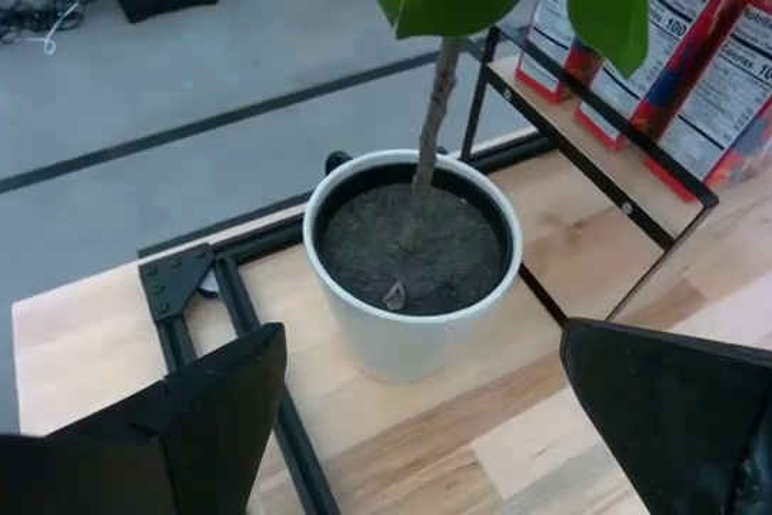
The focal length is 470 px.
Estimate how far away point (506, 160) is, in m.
0.507
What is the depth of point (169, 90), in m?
1.881
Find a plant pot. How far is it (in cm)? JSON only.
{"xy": [399, 345], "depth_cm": 27.7}
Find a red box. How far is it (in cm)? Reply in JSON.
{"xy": [762, 93], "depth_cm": 23.1}
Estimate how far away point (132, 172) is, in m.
1.619
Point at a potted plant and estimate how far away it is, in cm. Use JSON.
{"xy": [412, 233], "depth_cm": 28.0}
